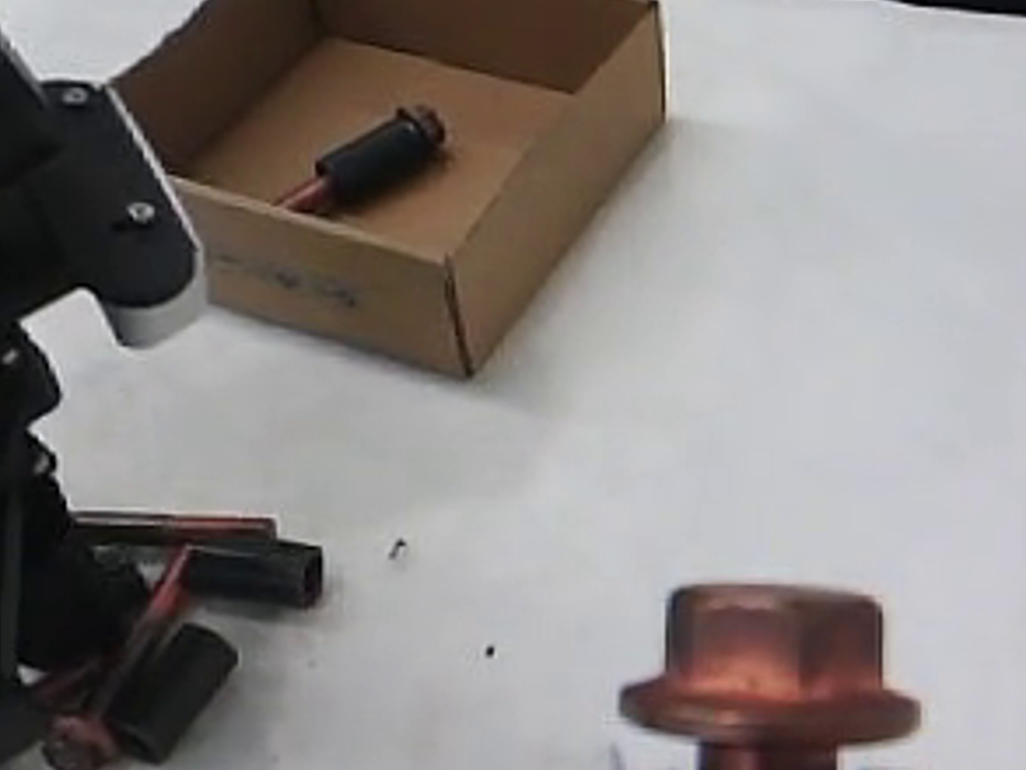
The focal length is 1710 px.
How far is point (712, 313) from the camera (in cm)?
56.7
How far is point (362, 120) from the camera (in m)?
0.636
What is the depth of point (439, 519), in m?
0.507
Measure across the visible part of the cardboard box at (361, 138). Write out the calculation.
Actual span ~ 16.6 cm
Opposite edges: (121, 78), (604, 199)
Apparent span = sqrt((604 - 121)**2 + (199 - 78)**2) = 498 px
